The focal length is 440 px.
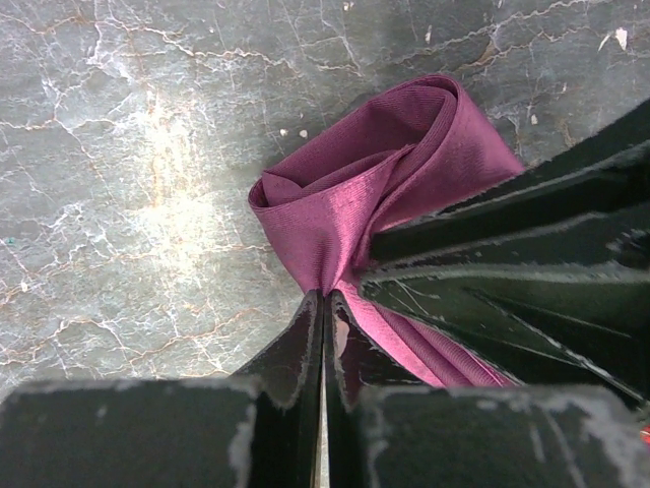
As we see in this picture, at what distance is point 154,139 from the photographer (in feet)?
0.51

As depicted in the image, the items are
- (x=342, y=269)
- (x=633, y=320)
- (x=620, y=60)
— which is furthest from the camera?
(x=620, y=60)

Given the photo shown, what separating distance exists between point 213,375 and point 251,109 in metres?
0.12

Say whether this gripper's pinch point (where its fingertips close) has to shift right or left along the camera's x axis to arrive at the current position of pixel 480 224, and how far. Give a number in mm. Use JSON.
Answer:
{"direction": "right", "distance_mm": 43}

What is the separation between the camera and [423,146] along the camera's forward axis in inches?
5.28

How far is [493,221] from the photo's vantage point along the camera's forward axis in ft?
0.39

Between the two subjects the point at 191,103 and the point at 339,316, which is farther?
the point at 191,103

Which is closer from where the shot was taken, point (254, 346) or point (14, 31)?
point (14, 31)

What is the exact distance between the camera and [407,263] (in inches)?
4.92

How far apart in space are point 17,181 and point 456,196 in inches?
6.00

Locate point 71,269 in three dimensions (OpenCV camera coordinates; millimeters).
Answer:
(-97, 10, 168)

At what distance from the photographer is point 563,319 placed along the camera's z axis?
0.365ft

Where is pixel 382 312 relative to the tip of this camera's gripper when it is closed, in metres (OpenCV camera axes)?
(0.022, 0.007, 0.021)

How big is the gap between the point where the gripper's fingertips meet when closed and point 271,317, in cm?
4.4

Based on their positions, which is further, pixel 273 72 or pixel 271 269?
pixel 271 269

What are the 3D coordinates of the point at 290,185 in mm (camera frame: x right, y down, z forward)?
(-12, -20, 150)

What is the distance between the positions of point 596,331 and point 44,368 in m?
0.20

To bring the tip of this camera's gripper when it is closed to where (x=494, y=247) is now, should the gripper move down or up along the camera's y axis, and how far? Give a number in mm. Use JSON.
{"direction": "up", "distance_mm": 18}

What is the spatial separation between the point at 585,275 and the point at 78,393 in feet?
0.29

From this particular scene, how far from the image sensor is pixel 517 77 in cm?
16.3

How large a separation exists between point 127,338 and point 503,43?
0.18 metres

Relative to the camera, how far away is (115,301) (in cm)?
17.5

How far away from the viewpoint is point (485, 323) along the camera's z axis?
0.409 ft

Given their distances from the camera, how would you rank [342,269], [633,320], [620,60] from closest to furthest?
[633,320]
[342,269]
[620,60]

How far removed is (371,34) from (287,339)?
111 mm

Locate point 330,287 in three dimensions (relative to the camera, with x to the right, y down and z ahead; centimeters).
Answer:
(0.2, 1.3, 13.7)

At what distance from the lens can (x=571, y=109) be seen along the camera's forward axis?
16.9cm
